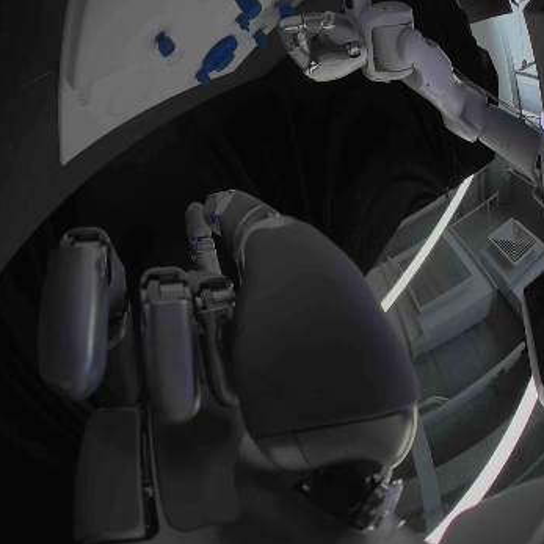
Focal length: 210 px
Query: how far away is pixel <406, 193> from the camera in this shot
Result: 47.5 in
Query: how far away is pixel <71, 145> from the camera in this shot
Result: 5.6 in
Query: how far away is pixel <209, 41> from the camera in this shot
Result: 7.9 in
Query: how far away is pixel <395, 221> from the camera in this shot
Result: 51.1 in
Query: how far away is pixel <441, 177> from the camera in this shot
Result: 47.4 in
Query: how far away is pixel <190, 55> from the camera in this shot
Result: 8.0 in
